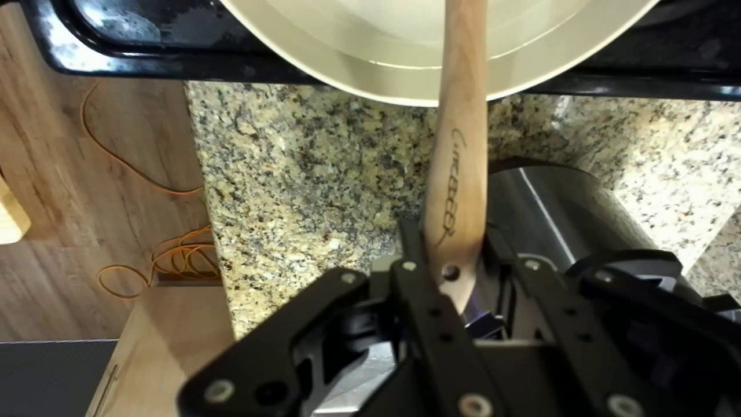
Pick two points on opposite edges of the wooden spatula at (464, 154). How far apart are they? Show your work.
Real size ~ 2.0 cm
Edge pixels: (434, 152), (487, 157)
Size in the image = sqrt((487 - 434)**2 + (157 - 152)**2) = 53 px
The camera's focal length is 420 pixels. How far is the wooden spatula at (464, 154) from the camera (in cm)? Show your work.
Depth = focal length * real size / size in the image = 420 * 2.0 / 53 = 15.8 cm
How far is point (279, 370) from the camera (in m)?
0.09
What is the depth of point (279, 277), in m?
0.52
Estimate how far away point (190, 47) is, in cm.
28.9
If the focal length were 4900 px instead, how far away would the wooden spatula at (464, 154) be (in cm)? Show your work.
Depth = focal length * real size / size in the image = 4900 * 2.0 / 53 = 184.9 cm
